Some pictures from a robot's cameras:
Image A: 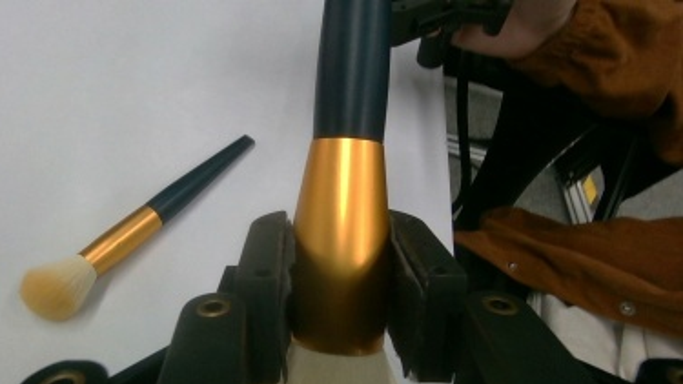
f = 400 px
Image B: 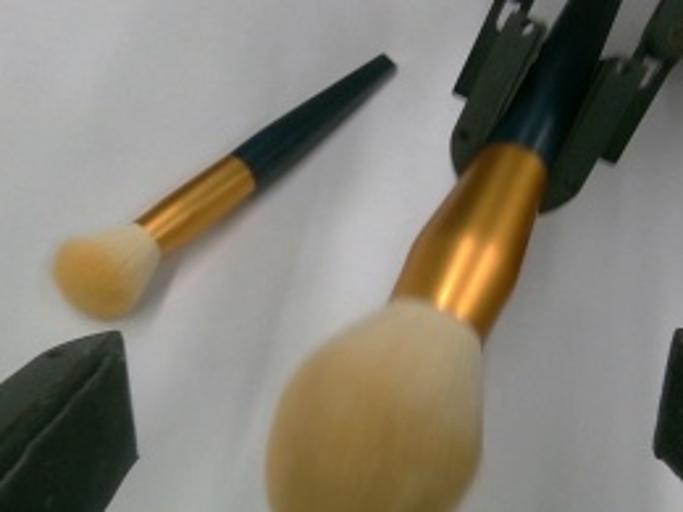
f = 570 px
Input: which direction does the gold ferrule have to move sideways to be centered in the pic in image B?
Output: Left.
